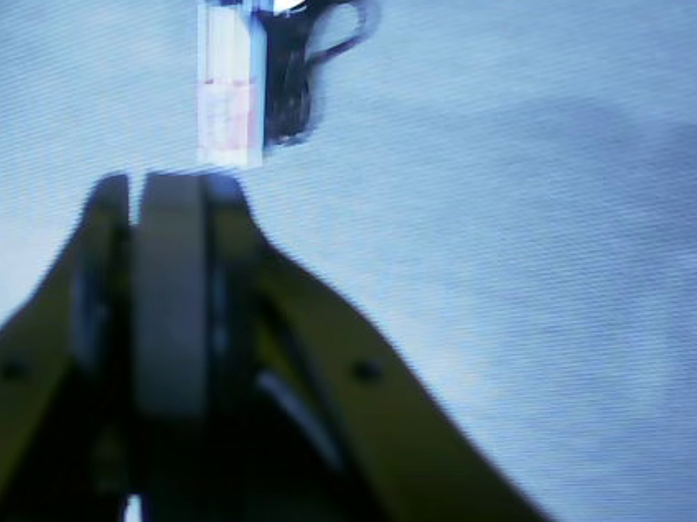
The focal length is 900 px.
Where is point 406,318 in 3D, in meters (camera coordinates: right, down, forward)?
(0.012, 0.014, 0.222)

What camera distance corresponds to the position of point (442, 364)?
0.225 m

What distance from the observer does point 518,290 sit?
0.213 meters

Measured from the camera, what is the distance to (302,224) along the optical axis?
216 mm

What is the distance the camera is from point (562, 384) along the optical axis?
0.222 meters

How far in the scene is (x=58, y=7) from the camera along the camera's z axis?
0.201m

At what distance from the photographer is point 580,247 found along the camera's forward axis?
0.207 meters

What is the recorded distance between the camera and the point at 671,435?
222 millimetres

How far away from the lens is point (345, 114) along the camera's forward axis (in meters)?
0.203

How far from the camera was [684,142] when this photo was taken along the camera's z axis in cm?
19.5
